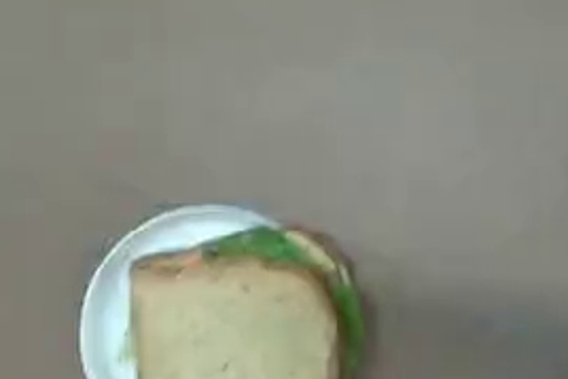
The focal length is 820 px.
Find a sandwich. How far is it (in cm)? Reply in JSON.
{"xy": [249, 318], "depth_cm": 50.1}
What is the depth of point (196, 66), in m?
0.56
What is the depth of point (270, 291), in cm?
49.6
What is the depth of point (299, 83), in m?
0.56
